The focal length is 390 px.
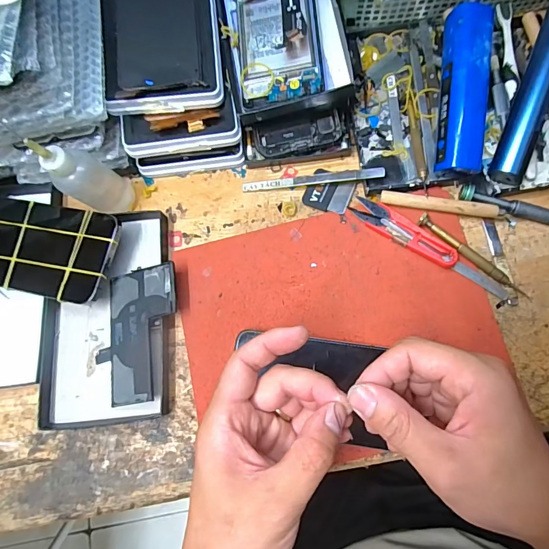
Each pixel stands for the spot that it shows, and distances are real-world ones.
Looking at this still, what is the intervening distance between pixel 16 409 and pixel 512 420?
1.206 ft

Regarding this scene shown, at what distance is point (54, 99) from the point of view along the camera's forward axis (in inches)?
12.05

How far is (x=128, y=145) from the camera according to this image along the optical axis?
0.34m

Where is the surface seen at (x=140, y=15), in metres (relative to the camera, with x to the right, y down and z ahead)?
(-0.115, -0.228, 0.361)

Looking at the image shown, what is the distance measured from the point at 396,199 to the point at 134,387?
10.54 inches

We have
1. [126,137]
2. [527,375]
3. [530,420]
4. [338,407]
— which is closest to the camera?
[530,420]

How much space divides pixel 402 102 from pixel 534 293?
211mm

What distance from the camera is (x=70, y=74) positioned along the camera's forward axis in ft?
1.02

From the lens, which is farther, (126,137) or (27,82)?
(126,137)

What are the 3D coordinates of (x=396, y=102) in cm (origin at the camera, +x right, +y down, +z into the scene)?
(11.8, -16.4, 36.1)

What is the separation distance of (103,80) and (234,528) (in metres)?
0.33

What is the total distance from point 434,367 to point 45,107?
1.051 feet

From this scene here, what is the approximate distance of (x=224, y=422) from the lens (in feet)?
0.73

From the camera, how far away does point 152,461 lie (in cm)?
31.7

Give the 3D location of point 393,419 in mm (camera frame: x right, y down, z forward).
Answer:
(65, 78, 202)

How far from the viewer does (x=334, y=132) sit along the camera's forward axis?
1.144ft

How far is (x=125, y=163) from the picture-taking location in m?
0.37

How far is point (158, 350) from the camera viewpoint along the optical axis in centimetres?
32.9

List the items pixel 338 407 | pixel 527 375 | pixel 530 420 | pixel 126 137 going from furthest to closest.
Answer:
pixel 126 137 > pixel 527 375 > pixel 338 407 > pixel 530 420

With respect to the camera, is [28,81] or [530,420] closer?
[530,420]

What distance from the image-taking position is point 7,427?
341 mm

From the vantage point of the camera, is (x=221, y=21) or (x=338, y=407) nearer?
(x=338, y=407)

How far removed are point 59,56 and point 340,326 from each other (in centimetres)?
29.2
